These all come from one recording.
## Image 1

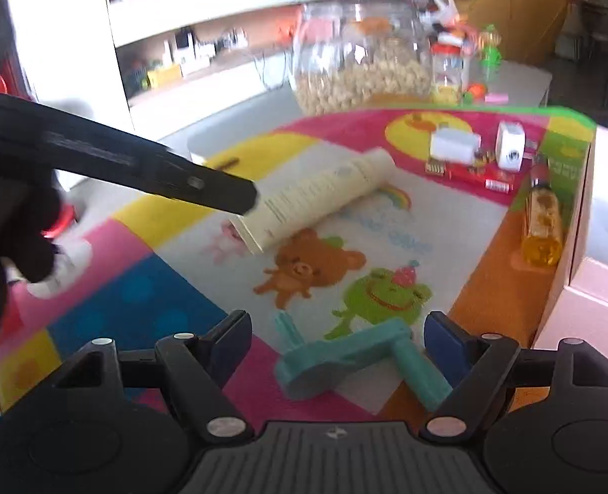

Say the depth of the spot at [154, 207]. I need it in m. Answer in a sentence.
From where the picture was taken, the spot at [154, 207] is about 0.312m away.

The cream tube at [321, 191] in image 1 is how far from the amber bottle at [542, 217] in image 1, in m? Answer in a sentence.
The cream tube at [321, 191] in image 1 lies at a distance from the amber bottle at [542, 217] in image 1 of about 0.157m.

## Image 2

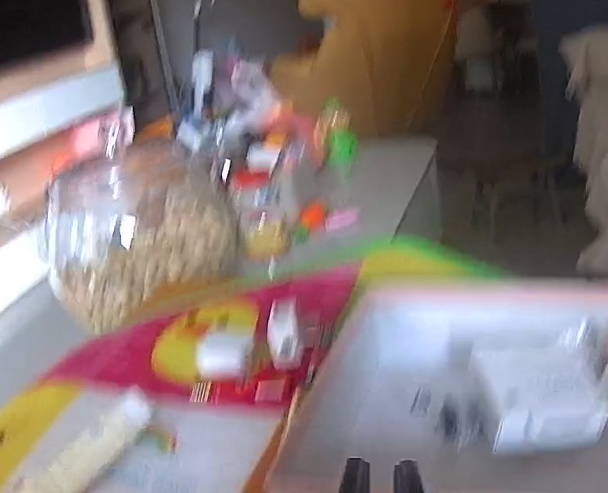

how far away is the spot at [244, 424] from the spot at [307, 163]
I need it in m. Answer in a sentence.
In the real scene, the spot at [307, 163] and the spot at [244, 424] are separated by 0.836m, point to point.

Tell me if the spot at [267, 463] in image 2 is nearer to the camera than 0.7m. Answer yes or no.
yes

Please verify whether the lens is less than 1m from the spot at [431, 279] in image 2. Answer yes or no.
yes

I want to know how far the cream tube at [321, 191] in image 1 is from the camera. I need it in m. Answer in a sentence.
The distance from the camera to the cream tube at [321, 191] in image 1 comes out to 0.266m.

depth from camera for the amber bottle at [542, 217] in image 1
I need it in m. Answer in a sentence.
The depth at the amber bottle at [542, 217] in image 1 is 0.213m.

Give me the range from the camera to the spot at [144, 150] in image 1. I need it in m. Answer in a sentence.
The camera sees the spot at [144, 150] in image 1 at a depth of 0.124m.

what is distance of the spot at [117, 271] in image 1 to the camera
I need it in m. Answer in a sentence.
From the lens, the spot at [117, 271] in image 1 is about 0.251m away.

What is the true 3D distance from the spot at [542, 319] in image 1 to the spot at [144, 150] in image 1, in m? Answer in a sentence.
The segment joining the spot at [542, 319] in image 1 and the spot at [144, 150] in image 1 has a length of 0.211m.

